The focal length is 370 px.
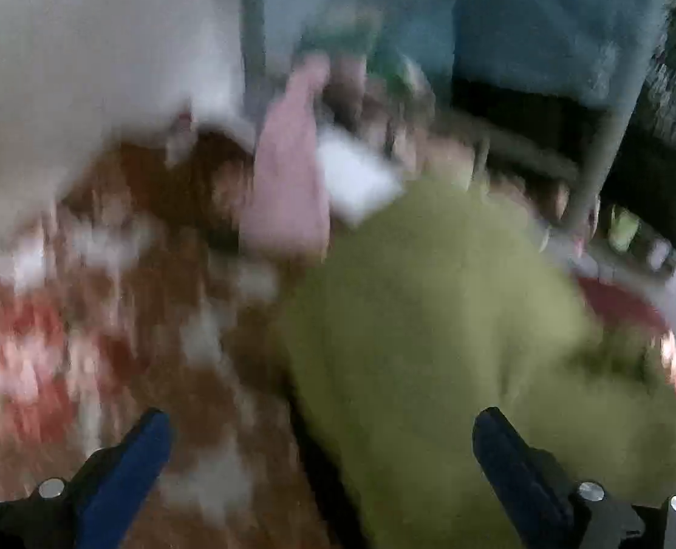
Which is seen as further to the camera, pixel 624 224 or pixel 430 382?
pixel 624 224

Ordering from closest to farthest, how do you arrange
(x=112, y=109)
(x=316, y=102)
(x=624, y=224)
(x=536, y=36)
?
(x=536, y=36) → (x=112, y=109) → (x=316, y=102) → (x=624, y=224)

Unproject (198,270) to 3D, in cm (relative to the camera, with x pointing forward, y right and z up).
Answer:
(62.9, -24.5, 1.0)

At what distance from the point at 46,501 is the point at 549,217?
793mm

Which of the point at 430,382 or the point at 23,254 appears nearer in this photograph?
the point at 430,382

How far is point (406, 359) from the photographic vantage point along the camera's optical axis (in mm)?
197

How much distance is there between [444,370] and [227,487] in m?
0.339

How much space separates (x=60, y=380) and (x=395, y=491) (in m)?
0.558

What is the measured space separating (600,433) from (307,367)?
0.187 m

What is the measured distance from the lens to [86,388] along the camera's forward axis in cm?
45.2

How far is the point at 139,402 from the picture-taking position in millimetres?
450

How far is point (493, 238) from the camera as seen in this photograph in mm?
267

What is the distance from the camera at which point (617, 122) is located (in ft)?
1.474

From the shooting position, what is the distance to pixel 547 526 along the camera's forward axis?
62 millimetres

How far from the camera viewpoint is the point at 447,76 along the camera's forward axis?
738mm

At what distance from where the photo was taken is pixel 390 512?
14.6 cm

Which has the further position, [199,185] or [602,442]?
[199,185]

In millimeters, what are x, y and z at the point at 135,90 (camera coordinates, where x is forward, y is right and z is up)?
(684, -450, 432)

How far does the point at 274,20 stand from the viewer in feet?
2.750

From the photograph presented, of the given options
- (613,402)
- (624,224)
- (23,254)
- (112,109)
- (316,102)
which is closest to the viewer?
(613,402)

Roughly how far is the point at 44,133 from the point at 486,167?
35.70 inches

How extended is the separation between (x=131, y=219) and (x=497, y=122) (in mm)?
751

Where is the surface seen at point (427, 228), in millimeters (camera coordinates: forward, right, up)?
(256, 62, 33)
